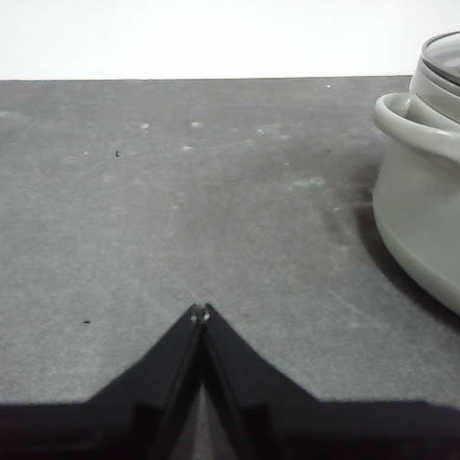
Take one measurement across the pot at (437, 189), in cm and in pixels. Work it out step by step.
Physical size ≈ 18.2 cm
Opposite edges: (436, 37), (436, 297)
Size in the image = 297 − 37 = 260 px
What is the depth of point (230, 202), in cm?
39.6
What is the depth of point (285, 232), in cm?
35.8
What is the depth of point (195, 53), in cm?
69.0
